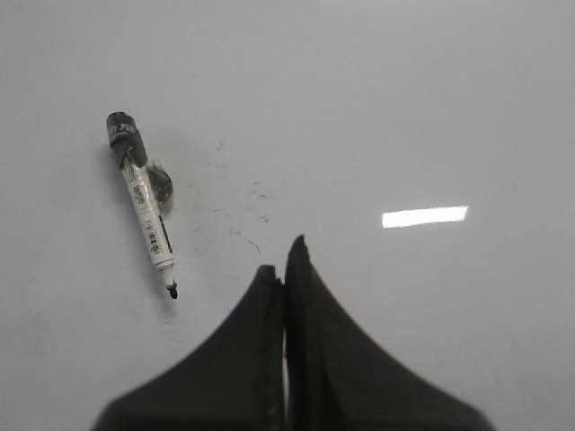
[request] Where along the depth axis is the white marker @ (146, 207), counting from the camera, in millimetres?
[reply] roughly 310 millimetres
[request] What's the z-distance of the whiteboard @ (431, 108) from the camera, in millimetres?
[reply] roughly 341 millimetres
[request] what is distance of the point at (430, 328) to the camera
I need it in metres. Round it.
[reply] roughly 0.32 metres
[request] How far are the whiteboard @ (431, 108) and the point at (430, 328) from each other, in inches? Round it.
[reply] roughly 6 inches
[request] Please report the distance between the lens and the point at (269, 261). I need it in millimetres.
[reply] roughly 328 millimetres
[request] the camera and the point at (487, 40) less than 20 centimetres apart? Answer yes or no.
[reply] no
